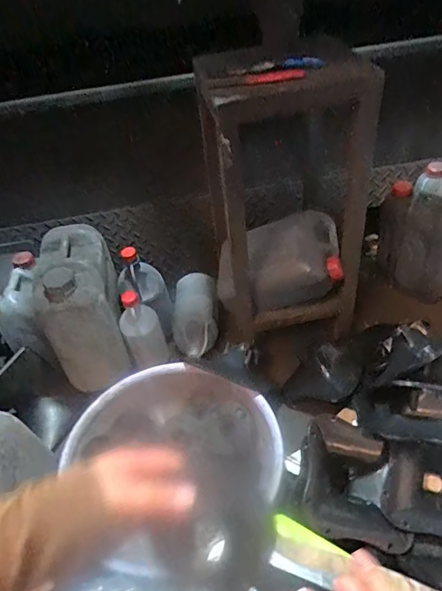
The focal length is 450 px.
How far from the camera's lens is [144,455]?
352 millimetres

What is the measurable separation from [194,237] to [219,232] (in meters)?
0.072

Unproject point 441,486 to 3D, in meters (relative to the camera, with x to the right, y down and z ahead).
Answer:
(0.378, 0.328, 0.773)

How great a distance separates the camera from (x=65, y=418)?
3.210 feet

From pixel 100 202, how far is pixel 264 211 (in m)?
0.397

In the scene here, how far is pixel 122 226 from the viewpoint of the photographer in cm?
112.5

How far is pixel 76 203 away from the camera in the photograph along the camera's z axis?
1.037 m

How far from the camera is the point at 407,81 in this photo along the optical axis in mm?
1018

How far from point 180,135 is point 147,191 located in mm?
163

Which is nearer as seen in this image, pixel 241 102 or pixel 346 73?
pixel 241 102

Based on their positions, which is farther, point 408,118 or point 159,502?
point 408,118

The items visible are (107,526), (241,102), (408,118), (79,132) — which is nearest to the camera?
(107,526)

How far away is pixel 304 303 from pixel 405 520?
0.423 meters

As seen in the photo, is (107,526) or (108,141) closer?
(107,526)

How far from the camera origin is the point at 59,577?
311 mm

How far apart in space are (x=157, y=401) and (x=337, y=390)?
14.35 inches

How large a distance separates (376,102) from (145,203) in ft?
1.835

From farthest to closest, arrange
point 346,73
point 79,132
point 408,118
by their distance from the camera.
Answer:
point 408,118
point 346,73
point 79,132

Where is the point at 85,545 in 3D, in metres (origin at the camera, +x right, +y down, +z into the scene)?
(-0.095, 0.174, 0.315)

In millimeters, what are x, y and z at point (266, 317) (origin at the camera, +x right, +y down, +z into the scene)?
(94, 45, 937)

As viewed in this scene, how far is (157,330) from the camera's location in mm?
988

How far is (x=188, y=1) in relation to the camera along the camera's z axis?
60.2 cm

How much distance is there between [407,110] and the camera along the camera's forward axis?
106.9cm
